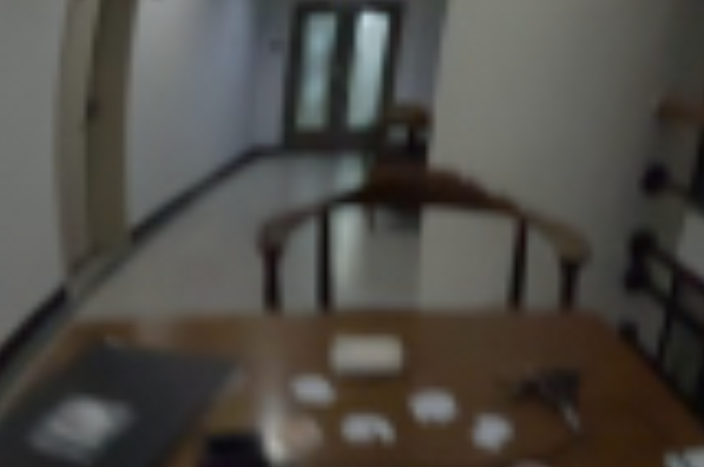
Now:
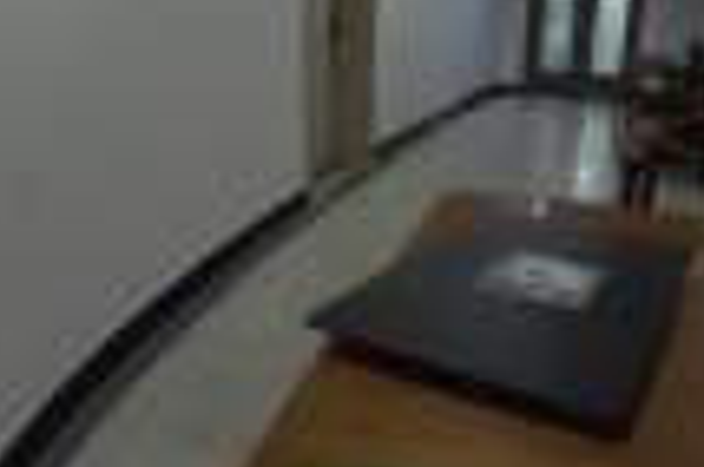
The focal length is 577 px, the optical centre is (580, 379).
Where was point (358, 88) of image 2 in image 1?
[112, 171]
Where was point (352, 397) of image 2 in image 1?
out of view
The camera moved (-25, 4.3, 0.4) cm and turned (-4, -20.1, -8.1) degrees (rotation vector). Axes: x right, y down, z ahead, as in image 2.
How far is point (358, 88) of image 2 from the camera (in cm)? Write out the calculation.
In image 1: (112, 171)
Lens distortion: too large to triangulate
Depth by eye ≈ 302.1 cm
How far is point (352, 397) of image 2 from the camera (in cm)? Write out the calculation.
In image 1: out of view, so can't triangulate
Depth by eye ≈ 32.7 cm
